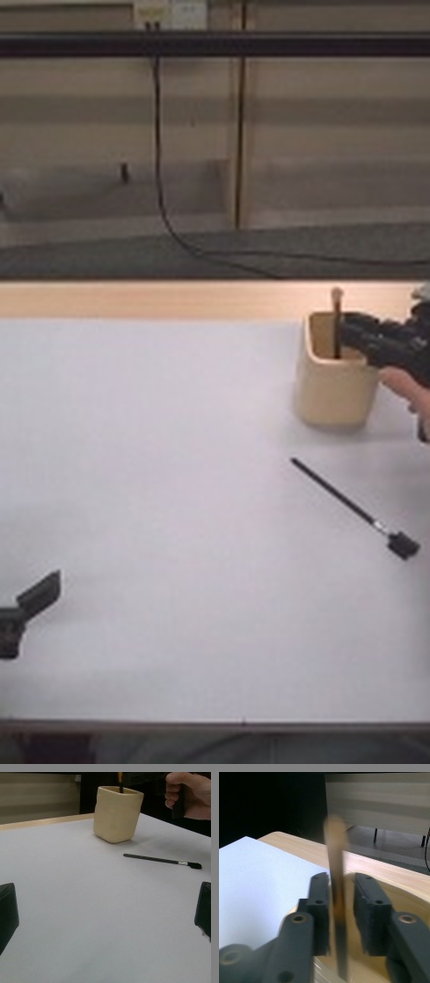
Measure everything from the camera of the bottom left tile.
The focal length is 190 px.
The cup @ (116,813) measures 10.0 centimetres across.
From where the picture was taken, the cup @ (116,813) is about 39.6 centimetres away.
